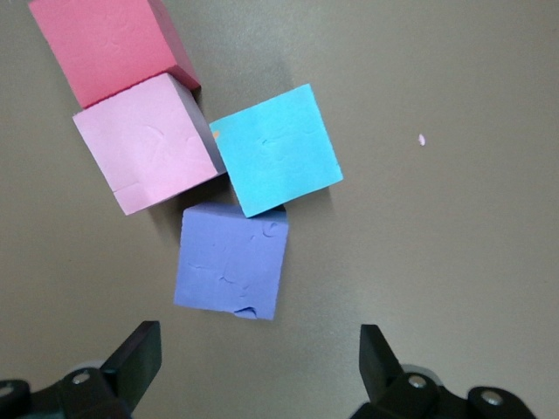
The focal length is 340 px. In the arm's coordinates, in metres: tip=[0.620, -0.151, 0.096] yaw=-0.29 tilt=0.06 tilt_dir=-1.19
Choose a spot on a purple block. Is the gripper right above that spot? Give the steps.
Purple block: pixel (230, 261)
Where the gripper would land: (262, 305)
Error right in the picture ≈ -0.019 m
Error up in the picture ≈ 0.028 m
Picture right, in the arm's axes = (cos(yaw), sin(yaw)) = (cos(-0.29), sin(-0.29)) = (0.958, -0.286)
Picture up, in the arm's axes = (-sin(yaw), cos(yaw)) = (0.286, 0.958)
Move = error right × picture right + error up × picture up = -0.019 × (0.958, -0.286) + 0.028 × (0.286, 0.958) = (-0.010, 0.032) m
New position = tip + move = (0.620, -0.151) + (-0.010, 0.032) = (0.610, -0.119) m
Distance to move = √((-0.010)² + 0.032²) = 0.034 m
Lined up (within 0.02 m)? 0.034 ≥ 0.02, so no
